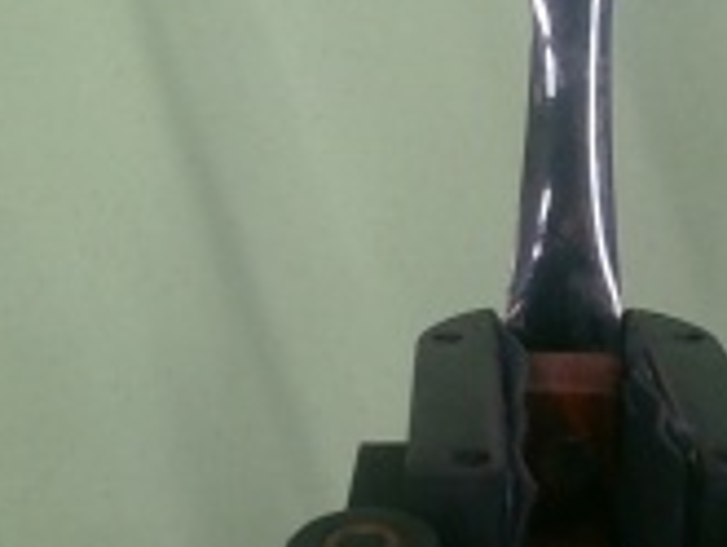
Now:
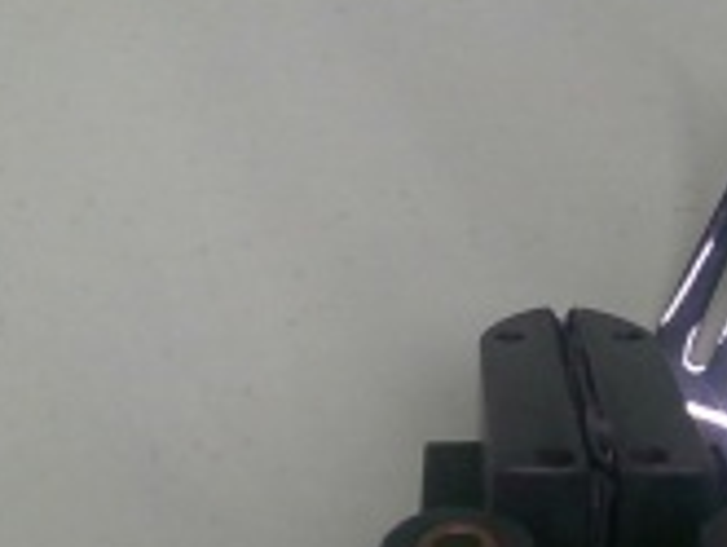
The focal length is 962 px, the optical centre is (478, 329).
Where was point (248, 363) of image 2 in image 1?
[392, 15]
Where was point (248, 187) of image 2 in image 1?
out of view
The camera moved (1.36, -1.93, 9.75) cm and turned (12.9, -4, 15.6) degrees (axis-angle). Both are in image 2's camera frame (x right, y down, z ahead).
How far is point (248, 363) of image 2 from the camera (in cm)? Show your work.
In image 1: (392, 15)
Lens distortion: small
With the camera's turn undone = (392, 15) rotated by (-12.9, 4, -15.6) degrees = (412, 264)
Parallax in x = 412 - 248 = 164 px
Pixels from centre = 412 - 478 = -66 px
Depth = (focal length * move right - pixels from centre * move ahead) / parallax = (962 * 1.36 - (-66) * 9.75) / 164 = (1308.32 - (-643.5)) / 164 = 1951.82 / 164 = 11.9 cm
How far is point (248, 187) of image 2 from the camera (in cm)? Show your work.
In image 1: out of view, so can't triangulate
Estimated depth ≈ 12.6 cm
